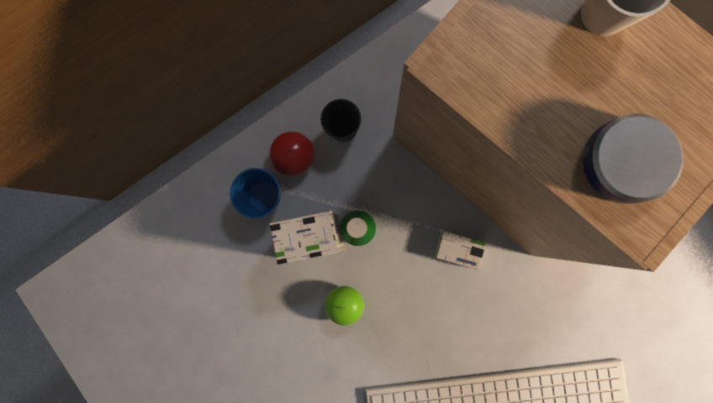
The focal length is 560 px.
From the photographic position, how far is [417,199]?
0.98m

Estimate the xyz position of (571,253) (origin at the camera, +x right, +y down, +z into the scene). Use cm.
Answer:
(28.1, 6.8, 73.3)

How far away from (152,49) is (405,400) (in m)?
0.80

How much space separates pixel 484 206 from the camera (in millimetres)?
906

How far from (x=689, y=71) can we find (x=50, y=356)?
5.739 ft

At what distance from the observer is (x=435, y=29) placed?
57.8 centimetres

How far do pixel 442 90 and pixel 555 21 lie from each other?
0.444 feet

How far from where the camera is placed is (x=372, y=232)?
87.3 centimetres

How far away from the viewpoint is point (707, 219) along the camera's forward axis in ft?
3.15

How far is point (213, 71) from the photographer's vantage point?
133.0 centimetres

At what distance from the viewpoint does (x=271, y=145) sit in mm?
941

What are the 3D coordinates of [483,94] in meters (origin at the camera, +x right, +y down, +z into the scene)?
(0.129, -0.109, 0.573)

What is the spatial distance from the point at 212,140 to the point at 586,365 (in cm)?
118.8

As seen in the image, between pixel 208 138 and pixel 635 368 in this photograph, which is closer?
pixel 635 368

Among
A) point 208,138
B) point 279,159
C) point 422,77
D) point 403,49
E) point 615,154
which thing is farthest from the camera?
point 208,138

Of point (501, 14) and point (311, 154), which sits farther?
point (311, 154)

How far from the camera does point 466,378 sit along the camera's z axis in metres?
0.95
